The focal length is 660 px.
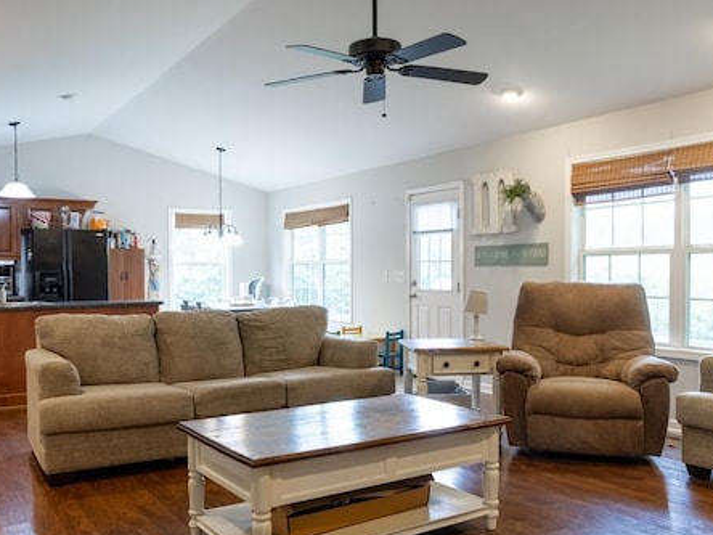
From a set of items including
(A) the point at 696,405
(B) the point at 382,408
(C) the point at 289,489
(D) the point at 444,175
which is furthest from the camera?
(D) the point at 444,175

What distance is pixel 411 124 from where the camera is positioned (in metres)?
6.15

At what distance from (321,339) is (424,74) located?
7.23ft

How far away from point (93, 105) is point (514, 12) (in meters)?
4.53

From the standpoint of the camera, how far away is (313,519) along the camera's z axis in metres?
2.50

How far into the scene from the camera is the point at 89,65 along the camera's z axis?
515 centimetres

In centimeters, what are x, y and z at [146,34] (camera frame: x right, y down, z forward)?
(-152, -168, 472)

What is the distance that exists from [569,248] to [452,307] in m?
1.43

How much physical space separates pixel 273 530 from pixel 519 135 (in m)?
4.36

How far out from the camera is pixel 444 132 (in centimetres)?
618

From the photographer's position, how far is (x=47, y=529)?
113 inches

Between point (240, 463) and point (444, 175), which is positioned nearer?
point (240, 463)

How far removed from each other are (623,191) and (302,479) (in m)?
3.81

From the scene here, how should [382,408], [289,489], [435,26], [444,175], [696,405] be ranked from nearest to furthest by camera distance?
[289,489]
[382,408]
[696,405]
[435,26]
[444,175]

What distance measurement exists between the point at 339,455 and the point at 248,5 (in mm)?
3405

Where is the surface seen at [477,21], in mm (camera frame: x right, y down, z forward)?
(769, -1566, 4272)

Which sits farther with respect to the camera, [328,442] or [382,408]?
[382,408]

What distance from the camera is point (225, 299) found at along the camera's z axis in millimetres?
8726

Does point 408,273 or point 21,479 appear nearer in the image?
point 21,479

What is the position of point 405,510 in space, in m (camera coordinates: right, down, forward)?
(0.20, 1.02, 2.77)

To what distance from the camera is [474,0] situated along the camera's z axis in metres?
4.06

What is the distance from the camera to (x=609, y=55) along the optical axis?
4.34 m

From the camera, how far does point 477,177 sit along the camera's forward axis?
242 inches
